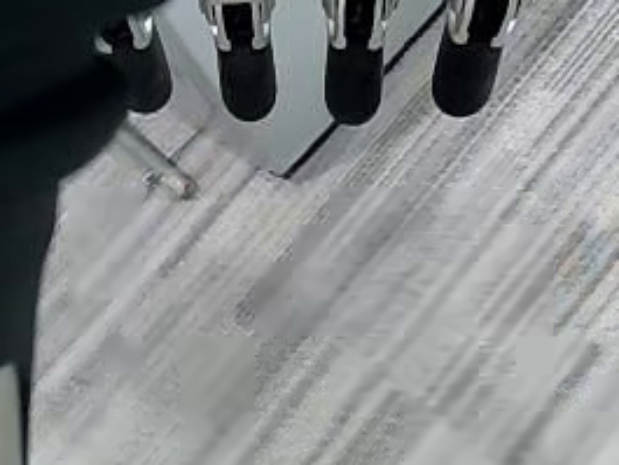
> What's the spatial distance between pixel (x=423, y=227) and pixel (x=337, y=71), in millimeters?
565 mm
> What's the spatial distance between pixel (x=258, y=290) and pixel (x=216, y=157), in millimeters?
189 mm
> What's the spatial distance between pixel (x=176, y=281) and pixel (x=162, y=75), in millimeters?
679 mm
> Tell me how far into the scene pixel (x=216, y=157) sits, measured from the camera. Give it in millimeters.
868 mm
